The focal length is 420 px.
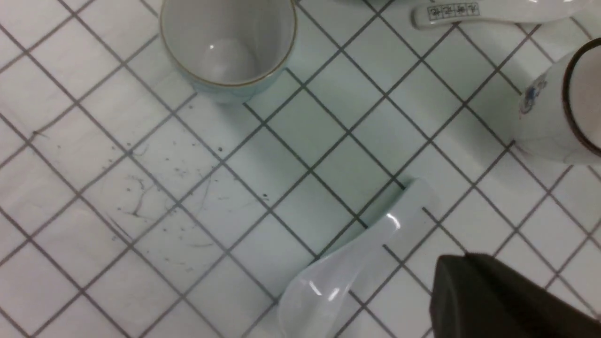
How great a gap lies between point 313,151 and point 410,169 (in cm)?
7.5

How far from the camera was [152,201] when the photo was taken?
28.8 cm

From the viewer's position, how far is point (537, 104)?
10.99 inches

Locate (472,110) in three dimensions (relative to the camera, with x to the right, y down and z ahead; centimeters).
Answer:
(12.8, -5.2, 33.4)

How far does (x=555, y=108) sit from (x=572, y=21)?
147 mm

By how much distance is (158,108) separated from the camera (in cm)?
29.5

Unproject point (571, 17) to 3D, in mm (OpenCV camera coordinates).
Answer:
(220, -134, 357)

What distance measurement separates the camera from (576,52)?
26.1 cm

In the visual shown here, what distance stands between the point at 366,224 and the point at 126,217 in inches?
6.53

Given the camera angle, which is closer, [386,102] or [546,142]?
[546,142]

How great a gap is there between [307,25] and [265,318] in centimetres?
21.4

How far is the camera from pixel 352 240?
12.10 inches

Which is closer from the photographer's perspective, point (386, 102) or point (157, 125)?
point (157, 125)

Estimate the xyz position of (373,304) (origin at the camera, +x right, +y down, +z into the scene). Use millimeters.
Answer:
(46, 91, 304)

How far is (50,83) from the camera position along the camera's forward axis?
0.939 feet

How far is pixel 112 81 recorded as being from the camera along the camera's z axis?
293mm

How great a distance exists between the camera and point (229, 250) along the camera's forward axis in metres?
0.292

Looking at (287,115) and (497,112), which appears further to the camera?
(497,112)

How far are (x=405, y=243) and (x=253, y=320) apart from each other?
0.121m

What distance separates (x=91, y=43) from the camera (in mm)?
293

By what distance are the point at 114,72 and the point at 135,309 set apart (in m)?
0.160
